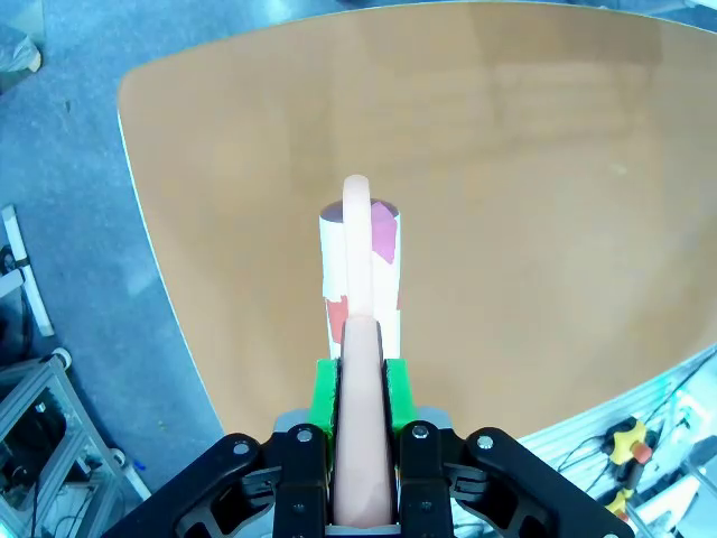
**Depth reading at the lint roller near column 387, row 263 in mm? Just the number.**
199

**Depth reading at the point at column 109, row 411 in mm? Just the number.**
1348

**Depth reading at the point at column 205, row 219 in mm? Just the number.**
402

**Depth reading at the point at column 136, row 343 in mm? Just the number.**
1277

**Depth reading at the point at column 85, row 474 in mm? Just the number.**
1222

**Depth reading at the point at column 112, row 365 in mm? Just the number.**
1292

